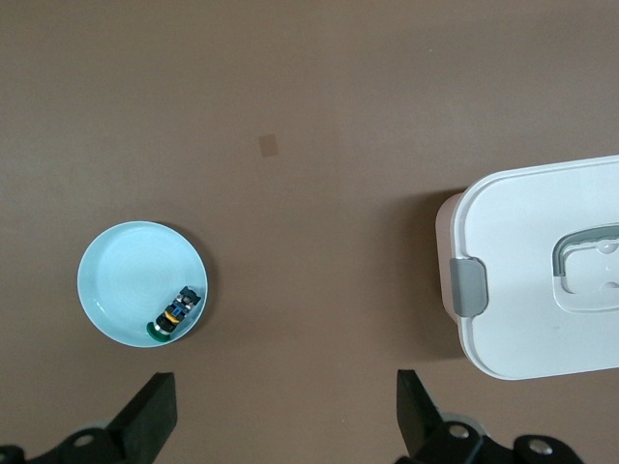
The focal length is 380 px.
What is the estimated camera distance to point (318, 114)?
0.533 m

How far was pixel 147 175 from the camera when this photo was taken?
1.762 ft

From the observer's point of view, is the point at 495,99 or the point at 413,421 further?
the point at 495,99

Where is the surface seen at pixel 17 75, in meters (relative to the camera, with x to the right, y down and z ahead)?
(-0.413, -0.225, 0.522)

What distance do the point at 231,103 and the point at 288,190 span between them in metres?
0.147

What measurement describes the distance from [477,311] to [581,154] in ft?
1.074

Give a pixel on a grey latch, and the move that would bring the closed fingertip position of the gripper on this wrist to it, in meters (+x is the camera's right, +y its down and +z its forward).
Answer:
[469,287], offset (0.179, -0.007, 0.237)

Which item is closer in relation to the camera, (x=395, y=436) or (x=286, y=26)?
(x=286, y=26)

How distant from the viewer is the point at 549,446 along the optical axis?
0.093 m

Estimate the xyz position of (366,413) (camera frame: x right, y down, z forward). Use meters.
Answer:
(0.083, 0.275, 0.579)

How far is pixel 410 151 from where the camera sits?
1.772ft

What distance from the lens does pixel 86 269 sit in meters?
0.540

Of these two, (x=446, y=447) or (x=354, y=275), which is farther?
(x=354, y=275)

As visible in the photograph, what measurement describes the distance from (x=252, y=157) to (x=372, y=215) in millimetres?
192

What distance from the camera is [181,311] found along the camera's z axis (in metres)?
0.520

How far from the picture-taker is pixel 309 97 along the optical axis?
20.88 inches

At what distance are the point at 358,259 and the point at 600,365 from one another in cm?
31.0

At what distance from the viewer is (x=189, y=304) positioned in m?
0.524
